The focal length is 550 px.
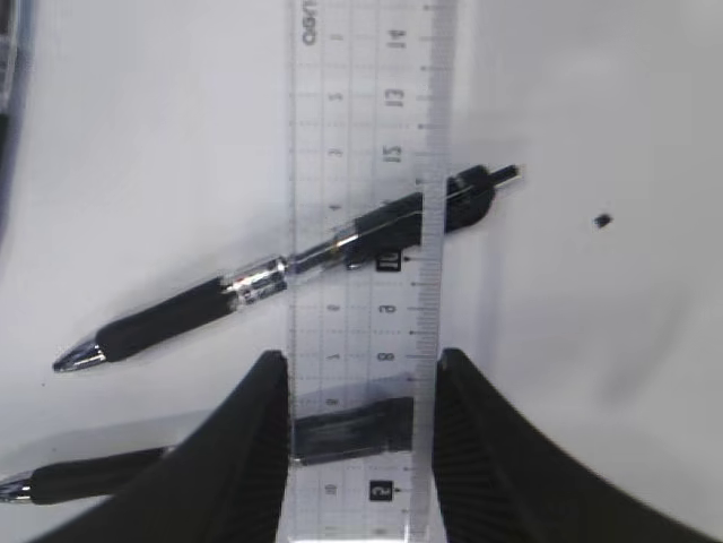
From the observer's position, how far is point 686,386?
0.633 ft

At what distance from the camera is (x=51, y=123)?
162 mm

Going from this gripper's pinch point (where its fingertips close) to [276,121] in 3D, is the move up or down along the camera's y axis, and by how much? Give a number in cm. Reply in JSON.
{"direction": "up", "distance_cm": 6.4}

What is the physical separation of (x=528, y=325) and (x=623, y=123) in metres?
0.07

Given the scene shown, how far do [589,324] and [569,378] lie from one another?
0.064ft

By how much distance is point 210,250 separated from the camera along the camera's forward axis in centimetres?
17.1

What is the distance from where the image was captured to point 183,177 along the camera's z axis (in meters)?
0.17

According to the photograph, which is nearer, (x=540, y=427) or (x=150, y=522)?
(x=150, y=522)

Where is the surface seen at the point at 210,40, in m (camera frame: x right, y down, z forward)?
(-0.044, -0.061, 0.161)

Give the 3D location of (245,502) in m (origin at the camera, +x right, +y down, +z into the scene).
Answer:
(-0.017, 0.036, 0.080)

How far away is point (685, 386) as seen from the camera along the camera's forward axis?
193 mm

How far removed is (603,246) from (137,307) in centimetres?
15.0

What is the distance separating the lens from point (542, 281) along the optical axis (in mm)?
182

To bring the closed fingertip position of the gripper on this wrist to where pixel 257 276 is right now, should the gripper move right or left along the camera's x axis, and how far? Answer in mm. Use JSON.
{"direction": "left", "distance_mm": 31}

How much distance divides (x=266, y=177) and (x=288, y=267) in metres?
0.03

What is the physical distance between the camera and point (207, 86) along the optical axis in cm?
16.3

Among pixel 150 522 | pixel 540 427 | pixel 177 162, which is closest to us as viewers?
pixel 150 522

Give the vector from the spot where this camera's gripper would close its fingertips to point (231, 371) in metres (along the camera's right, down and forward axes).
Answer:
(-0.041, 0.013, 0.056)

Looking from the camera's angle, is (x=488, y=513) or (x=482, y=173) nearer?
(x=488, y=513)

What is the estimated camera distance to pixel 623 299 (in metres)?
0.19

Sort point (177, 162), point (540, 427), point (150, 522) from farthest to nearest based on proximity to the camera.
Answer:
1. point (540, 427)
2. point (177, 162)
3. point (150, 522)

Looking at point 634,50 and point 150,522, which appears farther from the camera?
point 634,50

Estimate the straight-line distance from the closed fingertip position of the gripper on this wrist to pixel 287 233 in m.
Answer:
0.06

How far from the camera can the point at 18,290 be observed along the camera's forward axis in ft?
0.55

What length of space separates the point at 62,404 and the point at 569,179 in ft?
0.57

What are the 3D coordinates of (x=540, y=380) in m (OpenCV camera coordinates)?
(0.060, 0.044, 0.188)

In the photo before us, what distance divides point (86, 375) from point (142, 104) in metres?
0.09
